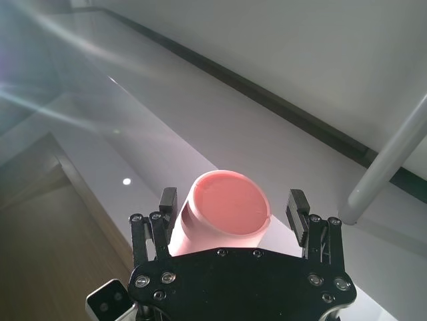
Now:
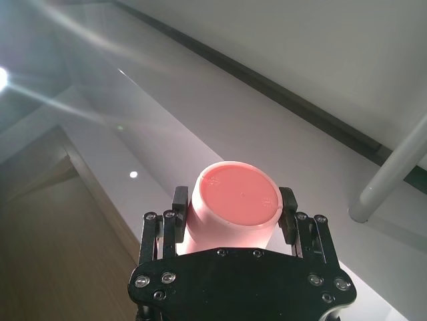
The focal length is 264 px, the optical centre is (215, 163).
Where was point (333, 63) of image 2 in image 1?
[320, 69]
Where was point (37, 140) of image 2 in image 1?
[28, 149]
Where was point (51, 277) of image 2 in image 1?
[43, 287]
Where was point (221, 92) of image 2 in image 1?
[212, 98]
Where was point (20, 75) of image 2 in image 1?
[11, 83]
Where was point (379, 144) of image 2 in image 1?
[367, 147]
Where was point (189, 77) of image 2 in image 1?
[180, 84]
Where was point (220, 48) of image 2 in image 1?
[210, 55]
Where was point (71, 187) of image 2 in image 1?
[63, 195]
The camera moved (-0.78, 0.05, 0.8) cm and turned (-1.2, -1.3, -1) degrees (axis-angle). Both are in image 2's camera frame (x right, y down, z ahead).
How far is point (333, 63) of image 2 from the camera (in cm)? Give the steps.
In image 1: (320, 69)
Lens distortion: small
Without the rotation = (320, 69) rotated by (1.2, 1.3, 1) degrees = (330, 64)
Shift in x = 330 - 333 = -3 px, too small to triangulate
Estimated depth ≈ 75.6 cm
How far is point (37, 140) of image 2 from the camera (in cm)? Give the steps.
In image 1: (28, 149)
Lens distortion: small
Without the rotation = (28, 149) rotated by (1.2, 1.3, 1) degrees = (37, 141)
Shift in y = 141 - 140 = 1 px, too small to triangulate
Estimated depth ≈ 161.2 cm
